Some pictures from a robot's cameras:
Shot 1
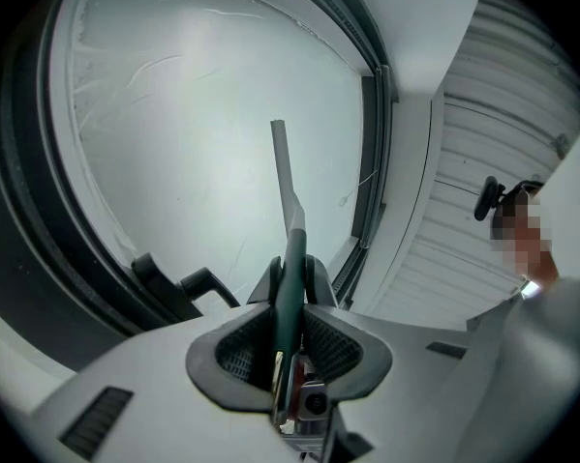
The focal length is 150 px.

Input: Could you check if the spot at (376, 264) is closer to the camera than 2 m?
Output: Yep
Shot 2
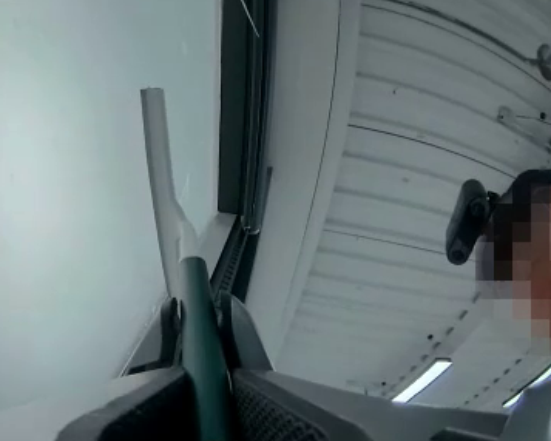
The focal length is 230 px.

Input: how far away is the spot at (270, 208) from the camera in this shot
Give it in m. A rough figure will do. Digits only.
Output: 1.4
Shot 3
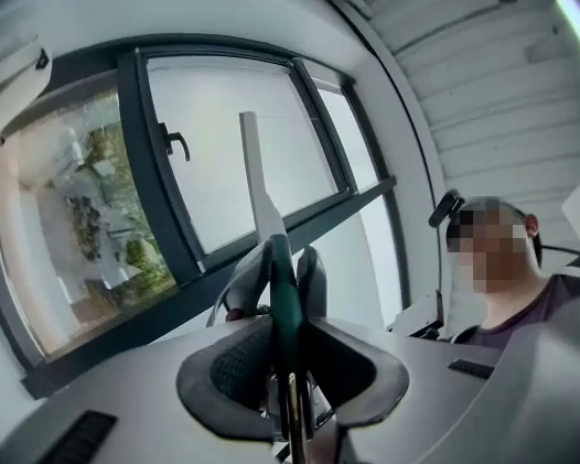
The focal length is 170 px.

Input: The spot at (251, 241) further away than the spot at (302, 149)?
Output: Nope
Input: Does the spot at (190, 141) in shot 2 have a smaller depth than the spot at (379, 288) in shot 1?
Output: Yep
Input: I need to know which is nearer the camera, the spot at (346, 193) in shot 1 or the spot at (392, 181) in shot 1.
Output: spot at (346, 193) in shot 1
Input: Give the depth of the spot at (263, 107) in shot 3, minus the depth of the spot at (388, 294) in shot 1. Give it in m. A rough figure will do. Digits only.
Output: -1.2
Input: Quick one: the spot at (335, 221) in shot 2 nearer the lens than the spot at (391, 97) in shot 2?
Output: Nope
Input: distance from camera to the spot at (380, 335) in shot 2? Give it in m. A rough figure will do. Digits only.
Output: 2.1
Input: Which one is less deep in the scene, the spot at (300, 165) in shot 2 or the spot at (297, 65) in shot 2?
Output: spot at (297, 65) in shot 2
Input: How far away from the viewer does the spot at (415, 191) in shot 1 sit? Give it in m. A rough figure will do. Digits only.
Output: 1.0
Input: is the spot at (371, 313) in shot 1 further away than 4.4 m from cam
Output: Nope
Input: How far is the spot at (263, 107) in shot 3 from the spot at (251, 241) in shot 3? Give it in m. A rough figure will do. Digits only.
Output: 0.6
